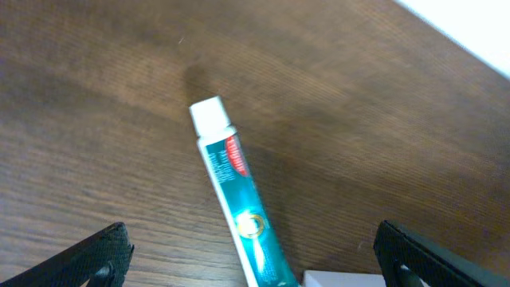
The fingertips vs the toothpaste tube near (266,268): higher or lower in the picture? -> The fingertips are higher in the picture.
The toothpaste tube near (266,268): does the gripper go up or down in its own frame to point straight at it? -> The gripper should go down.
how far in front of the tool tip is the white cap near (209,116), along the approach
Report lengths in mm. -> The white cap near (209,116) is 65 millimeters ahead.
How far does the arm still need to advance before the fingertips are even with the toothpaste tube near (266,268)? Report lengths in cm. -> Around 3.9 centimeters forward.
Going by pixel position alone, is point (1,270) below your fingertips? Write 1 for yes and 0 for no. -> 1.
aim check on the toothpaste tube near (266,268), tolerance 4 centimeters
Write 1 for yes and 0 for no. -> 0
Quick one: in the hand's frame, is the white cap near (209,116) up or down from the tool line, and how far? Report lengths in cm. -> Move 2.3 centimeters up.
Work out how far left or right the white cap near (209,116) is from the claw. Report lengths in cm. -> Looks like 2.5 centimeters to the left.
